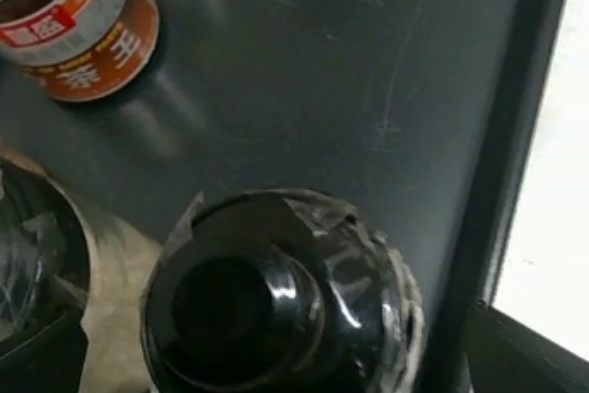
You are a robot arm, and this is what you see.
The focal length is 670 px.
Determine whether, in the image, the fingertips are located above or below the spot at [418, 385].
The fingertips appear above the spot at [418, 385] in the image.
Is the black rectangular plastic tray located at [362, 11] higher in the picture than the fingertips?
Yes.
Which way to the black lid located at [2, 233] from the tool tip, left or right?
I'm going with left.
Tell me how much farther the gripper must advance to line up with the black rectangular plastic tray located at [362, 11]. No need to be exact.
That'd be 0.16 meters.
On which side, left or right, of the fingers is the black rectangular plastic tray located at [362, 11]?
Easy: right.
